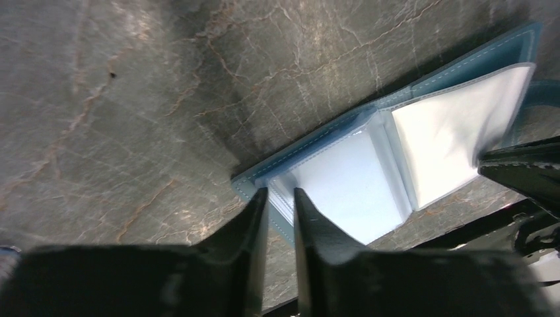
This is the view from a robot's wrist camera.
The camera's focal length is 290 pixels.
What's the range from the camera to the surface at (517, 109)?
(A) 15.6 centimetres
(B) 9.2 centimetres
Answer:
A
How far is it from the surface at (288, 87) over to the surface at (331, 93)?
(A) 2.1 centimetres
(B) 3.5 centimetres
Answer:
A
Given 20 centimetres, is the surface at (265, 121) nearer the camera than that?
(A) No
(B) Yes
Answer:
B
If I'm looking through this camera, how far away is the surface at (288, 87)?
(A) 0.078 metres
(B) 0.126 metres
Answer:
B
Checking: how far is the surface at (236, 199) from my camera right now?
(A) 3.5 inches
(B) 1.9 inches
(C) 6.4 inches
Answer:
C
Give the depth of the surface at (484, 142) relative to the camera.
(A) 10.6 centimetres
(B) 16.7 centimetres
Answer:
B
